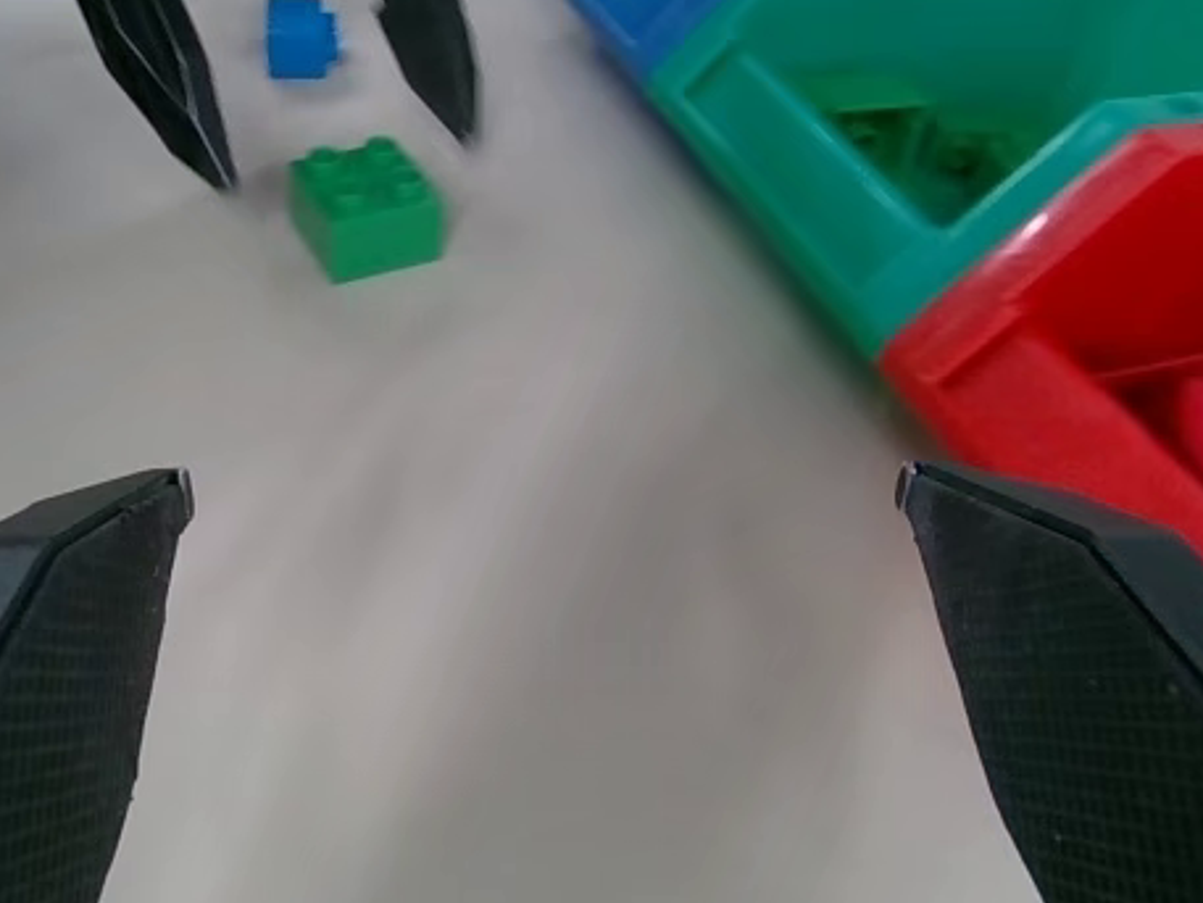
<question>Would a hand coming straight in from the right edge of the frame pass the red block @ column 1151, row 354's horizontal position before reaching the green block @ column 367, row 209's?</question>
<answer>Yes</answer>
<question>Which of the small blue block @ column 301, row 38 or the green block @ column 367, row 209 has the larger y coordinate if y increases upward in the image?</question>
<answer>The small blue block</answer>
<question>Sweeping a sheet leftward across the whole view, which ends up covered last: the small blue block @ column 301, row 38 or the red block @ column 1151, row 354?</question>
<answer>The small blue block</answer>
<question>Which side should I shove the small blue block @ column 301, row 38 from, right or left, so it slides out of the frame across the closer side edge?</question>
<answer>Right</answer>
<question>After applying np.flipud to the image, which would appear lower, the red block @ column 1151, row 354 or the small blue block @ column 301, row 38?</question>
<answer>The small blue block</answer>
